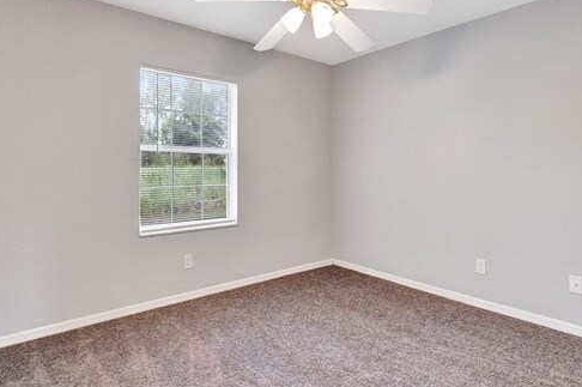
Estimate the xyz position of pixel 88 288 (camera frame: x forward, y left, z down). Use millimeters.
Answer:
(2715, 1468, 678)

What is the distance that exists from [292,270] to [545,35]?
3053 millimetres

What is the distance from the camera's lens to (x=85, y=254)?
2.69m

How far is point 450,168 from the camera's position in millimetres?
3134

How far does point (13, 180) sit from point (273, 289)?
2.19 meters

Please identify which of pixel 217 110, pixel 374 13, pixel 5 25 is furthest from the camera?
pixel 217 110

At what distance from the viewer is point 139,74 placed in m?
2.87

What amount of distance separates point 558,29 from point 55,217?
374 cm

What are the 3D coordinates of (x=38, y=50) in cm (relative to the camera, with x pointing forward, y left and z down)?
(243, 170, -96)

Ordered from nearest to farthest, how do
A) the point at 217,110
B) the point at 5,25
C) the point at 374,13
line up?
1. the point at 5,25
2. the point at 374,13
3. the point at 217,110

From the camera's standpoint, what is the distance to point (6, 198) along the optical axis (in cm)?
238

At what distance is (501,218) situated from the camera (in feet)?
9.28

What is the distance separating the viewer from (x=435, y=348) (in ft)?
7.63

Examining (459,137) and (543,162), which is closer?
(543,162)

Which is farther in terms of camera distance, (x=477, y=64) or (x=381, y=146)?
(x=381, y=146)

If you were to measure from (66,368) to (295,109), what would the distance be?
2.89 metres

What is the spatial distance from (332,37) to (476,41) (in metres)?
1.23

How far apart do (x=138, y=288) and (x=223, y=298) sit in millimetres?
700

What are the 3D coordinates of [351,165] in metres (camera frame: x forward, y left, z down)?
(4.03, -0.68, -0.32)

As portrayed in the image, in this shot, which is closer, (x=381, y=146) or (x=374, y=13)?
(x=374, y=13)

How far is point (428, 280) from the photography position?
3362 millimetres

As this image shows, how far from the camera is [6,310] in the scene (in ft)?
7.94

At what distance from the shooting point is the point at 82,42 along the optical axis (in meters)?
2.59
